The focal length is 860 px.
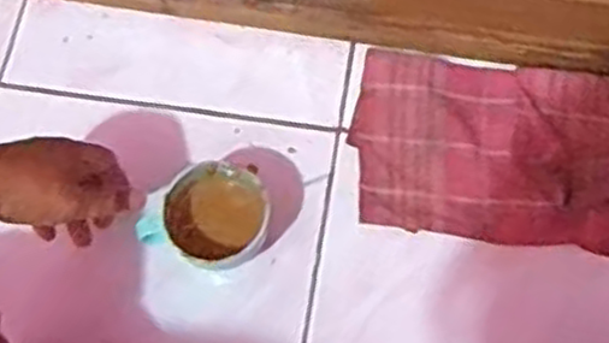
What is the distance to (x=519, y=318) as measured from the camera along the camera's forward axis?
0.675m

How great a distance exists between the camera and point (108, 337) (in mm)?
722

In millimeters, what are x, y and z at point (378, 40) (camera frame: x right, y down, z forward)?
(66, -116, 761)

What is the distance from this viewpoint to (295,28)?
772mm

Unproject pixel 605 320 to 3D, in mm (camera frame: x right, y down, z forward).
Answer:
(238, 117, 669)

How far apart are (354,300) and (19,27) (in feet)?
1.316

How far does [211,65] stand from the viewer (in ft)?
2.612

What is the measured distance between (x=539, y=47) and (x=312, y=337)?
317 mm

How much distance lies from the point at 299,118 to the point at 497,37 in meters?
0.189

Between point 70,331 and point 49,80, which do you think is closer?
point 70,331

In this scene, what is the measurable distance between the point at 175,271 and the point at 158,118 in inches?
5.91

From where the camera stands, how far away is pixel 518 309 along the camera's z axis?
0.676 metres

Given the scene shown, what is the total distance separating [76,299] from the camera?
2.371 ft

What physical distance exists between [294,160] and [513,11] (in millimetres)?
230

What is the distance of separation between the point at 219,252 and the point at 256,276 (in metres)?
0.061

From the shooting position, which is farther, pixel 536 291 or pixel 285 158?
pixel 285 158

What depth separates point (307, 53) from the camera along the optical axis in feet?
2.542

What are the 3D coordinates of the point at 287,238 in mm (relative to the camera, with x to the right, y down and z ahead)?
(-14, 55, 715)

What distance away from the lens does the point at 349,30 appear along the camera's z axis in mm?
764

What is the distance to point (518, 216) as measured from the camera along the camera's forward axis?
2.302ft
